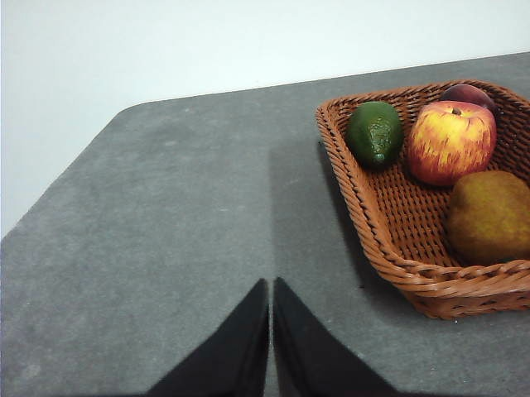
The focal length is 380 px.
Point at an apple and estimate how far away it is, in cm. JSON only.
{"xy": [451, 140], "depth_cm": 30.3}
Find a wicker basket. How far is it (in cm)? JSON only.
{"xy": [398, 212], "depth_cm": 31.9}
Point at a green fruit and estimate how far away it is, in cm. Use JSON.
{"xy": [374, 134], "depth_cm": 35.5}
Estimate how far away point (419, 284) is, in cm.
19.3
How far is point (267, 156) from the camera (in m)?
0.461
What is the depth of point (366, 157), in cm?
36.0
